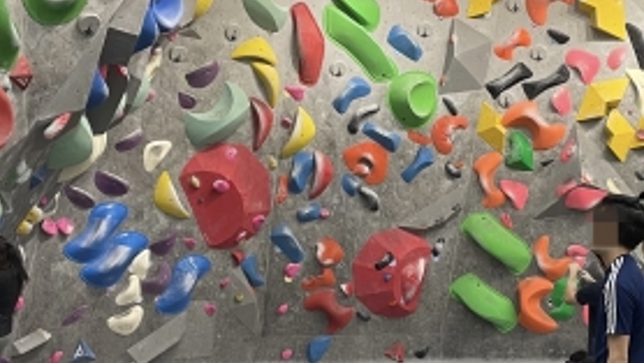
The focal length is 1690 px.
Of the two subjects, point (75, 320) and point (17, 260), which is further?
point (75, 320)

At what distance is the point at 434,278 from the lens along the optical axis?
11.8 m

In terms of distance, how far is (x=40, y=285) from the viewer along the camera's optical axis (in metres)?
9.78

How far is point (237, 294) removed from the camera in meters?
11.1

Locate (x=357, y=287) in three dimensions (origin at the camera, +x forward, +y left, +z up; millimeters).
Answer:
(11564, -245, -729)

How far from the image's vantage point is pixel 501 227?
11.7 m

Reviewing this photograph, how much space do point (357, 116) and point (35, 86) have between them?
3.58m

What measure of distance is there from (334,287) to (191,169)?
1.57m

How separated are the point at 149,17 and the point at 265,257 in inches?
113

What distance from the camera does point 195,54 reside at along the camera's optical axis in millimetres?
10620

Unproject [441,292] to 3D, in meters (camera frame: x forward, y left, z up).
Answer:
(11.86, -0.84, -0.78)

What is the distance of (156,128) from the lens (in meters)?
10.4

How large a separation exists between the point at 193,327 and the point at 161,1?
260 cm

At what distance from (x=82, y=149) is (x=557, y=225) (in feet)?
13.1

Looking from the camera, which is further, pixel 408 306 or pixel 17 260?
pixel 408 306

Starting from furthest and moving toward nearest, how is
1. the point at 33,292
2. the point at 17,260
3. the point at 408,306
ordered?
the point at 408,306 > the point at 33,292 > the point at 17,260

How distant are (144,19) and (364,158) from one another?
3046 millimetres

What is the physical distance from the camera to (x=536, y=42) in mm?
11842

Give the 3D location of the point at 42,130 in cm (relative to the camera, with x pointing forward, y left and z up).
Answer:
(843, 137, 25)

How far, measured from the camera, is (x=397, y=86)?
37.7 feet

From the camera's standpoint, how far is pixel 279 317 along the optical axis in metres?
11.4

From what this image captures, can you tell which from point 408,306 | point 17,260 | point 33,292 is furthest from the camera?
point 408,306

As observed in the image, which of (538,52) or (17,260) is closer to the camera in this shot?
(17,260)
